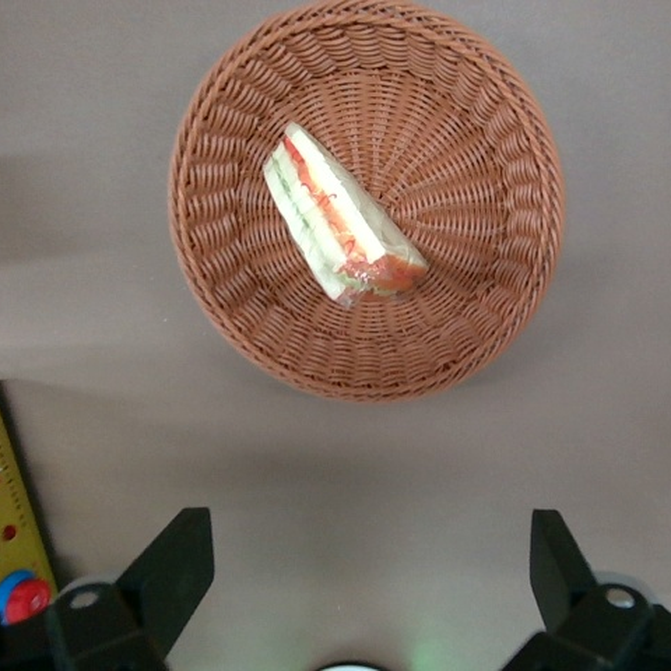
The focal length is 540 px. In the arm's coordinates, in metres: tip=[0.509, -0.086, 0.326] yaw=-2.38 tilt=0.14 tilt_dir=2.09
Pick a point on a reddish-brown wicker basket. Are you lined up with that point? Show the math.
Reddish-brown wicker basket: at (455, 113)
Where the gripper would land: (411, 296)
Offset right in the image ≈ 0.036 m
Offset up in the image ≈ 0.142 m
Image right, in the arm's axes = (cos(yaw), sin(yaw)) = (cos(-2.38), sin(-2.38)) = (-0.724, -0.690)
Image up, in the arm's axes = (-sin(yaw), cos(yaw)) = (0.690, -0.724)
Move = offset right × image right + offset up × image up = 0.036 × (-0.724, -0.690) + 0.142 × (0.690, -0.724) = (0.072, -0.128) m
Target = tip + move = (0.509, -0.086) + (0.072, -0.128) = (0.581, -0.214) m
Length of the move = √(0.072² + (-0.128)²) = 0.147 m
Lined up (within 0.02 m)? 0.147 ≥ 0.02, so no
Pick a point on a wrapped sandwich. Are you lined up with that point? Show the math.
Wrapped sandwich: at (340, 213)
Where the gripper would land: (411, 296)
Offset right in the image ≈ -0.041 m
Offset up in the image ≈ 0.075 m
Image right, in the arm's axes = (cos(yaw), sin(yaw)) = (cos(-2.38), sin(-2.38)) = (-0.724, -0.690)
Image up, in the arm's axes = (-sin(yaw), cos(yaw)) = (0.690, -0.724)
Move = offset right × image right + offset up × image up = -0.041 × (-0.724, -0.690) + 0.075 × (0.690, -0.724) = (0.081, -0.026) m
Target = tip + move = (0.509, -0.086) + (0.081, -0.026) = (0.590, -0.112) m
Length of the move = √(0.081² + (-0.026)²) = 0.085 m
Lined up (within 0.02 m)? 0.085 ≥ 0.02, so no
